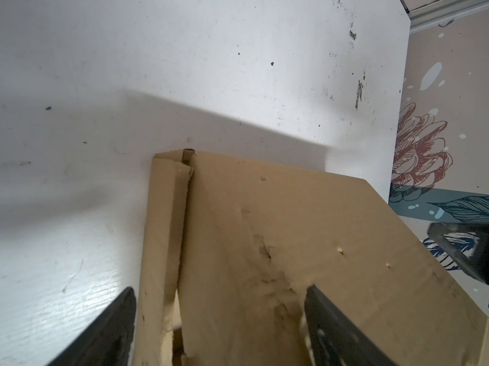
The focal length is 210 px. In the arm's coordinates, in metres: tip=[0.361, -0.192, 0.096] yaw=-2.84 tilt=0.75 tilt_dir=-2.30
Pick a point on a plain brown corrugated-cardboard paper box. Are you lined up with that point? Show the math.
Plain brown corrugated-cardboard paper box: at (279, 229)
Where the gripper would land if lowered straight down: (216, 297)
Error right in the picture ≈ 0.048 m
Error up in the picture ≈ 0.019 m
Picture right, in the arm's axes = (cos(yaw), sin(yaw)) = (cos(-2.84), sin(-2.84)) = (-0.955, -0.297)
Picture up, in the arm's axes = (-sin(yaw), cos(yaw)) = (0.297, -0.955)
Move = error right * picture right + error up * picture up = 0.048 * (-0.955, -0.297) + 0.019 * (0.297, -0.955) = (-0.040, -0.032) m
Target = tip + move = (0.361, -0.192) + (-0.040, -0.032) = (0.321, -0.224) m
Length of the move = sqrt((-0.040)^2 + (-0.032)^2) = 0.051 m
Lined up (within 0.02 m)? 0.051 >= 0.02, so no
